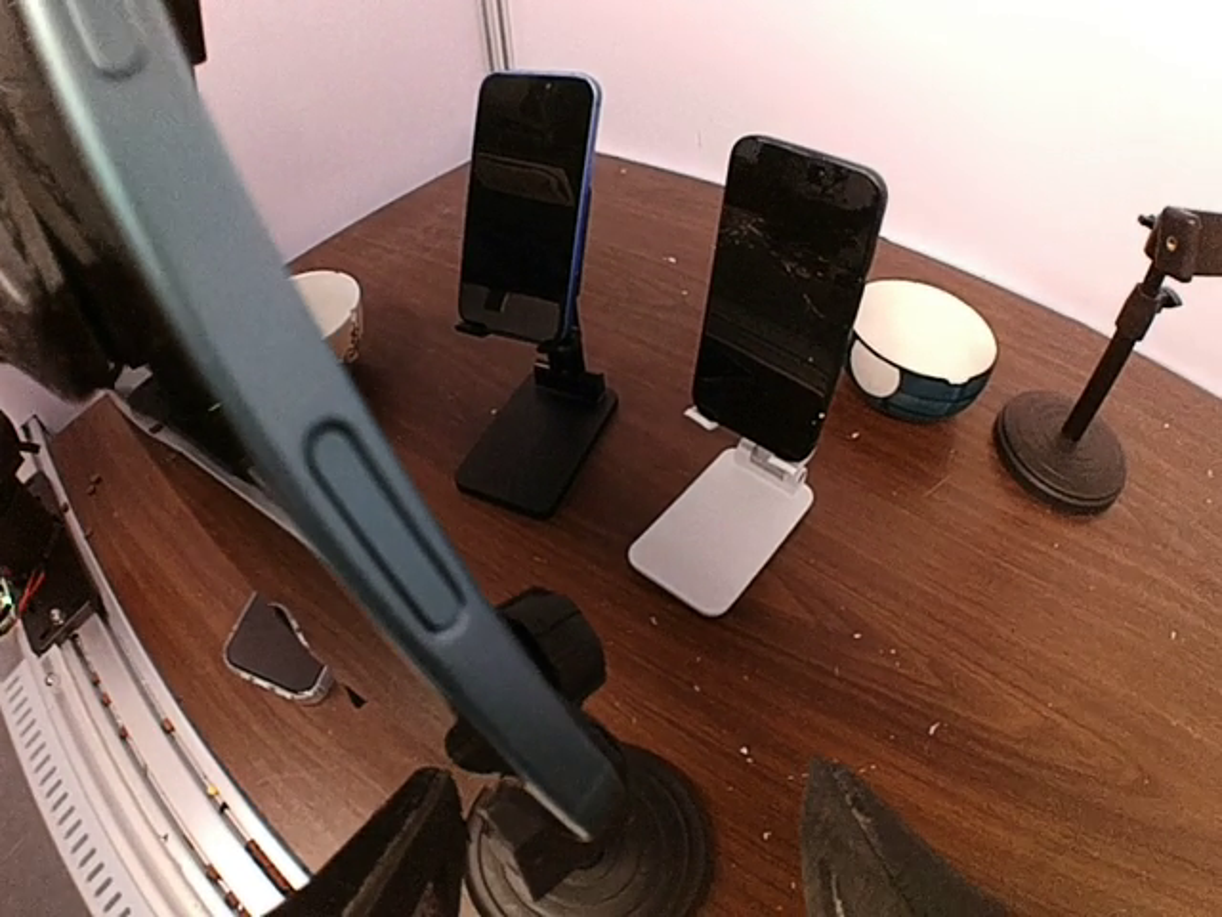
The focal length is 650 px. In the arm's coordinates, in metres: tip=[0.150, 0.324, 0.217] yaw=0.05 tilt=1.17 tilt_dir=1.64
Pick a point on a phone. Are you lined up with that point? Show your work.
Phone: at (799, 224)
Spot straight below the gripper: (654, 893)
Gap right in the image ≈ 0.073 m
Gap up in the image ≈ 0.219 m
Image right, in the arm's axes = (cos(yaw), sin(yaw)) = (cos(0.05), sin(0.05)) = (0.999, 0.050)
Image up, in the arm's axes = (-sin(yaw), cos(yaw)) = (-0.050, 0.999)
Move = gap right × image right + gap up × image up = 0.073 × (0.999, 0.050) + 0.219 × (-0.050, 0.999) = (0.062, 0.222) m
Target = tip + move = (0.150, 0.324) + (0.062, 0.222) = (0.212, 0.546) m
Length of the move = √(0.062² + 0.222²) = 0.230 m
Lined up (within 0.02 m)? 0.230 ≥ 0.02, so no
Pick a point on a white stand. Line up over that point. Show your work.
White stand: at (728, 524)
Spot straight below the gripper: (654, 893)
Gap right in the image ≈ 0.050 m
Gap up in the image ≈ 0.202 m
Image right, in the arm's axes = (cos(yaw), sin(yaw)) = (cos(0.05), sin(0.05)) = (0.999, 0.050)
Image up, in the arm's axes = (-sin(yaw), cos(yaw)) = (-0.050, 0.999)
Move = gap right × image right + gap up × image up = 0.050 × (0.999, 0.050) + 0.202 × (-0.050, 0.999) = (0.040, 0.204) m
Target = tip + move = (0.150, 0.324) + (0.040, 0.204) = (0.190, 0.528) m
Length of the move = √(0.040² + 0.204²) = 0.208 m
Lined up before the move (within 0.02 m)? 0.208 ≥ 0.02, so no
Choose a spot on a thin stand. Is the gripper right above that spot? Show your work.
Thin stand: at (527, 457)
Spot straight below the gripper: (654, 893)
Gap right in the image ≈ -0.071 m
Gap up in the image ≈ 0.257 m
Image right, in the arm's axes = (cos(yaw), sin(yaw)) = (cos(0.05), sin(0.05)) = (0.999, 0.050)
Image up, in the arm's axes = (-sin(yaw), cos(yaw)) = (-0.050, 0.999)
Move = gap right × image right + gap up × image up = -0.071 × (0.999, 0.050) + 0.257 × (-0.050, 0.999) = (-0.084, 0.253) m
Target = tip + move = (0.150, 0.324) + (-0.084, 0.253) = (0.066, 0.577) m
Length of the move = √((-0.084)² + 0.253²) = 0.267 m
Lined up (within 0.02 m)? 0.267 ≥ 0.02, so no
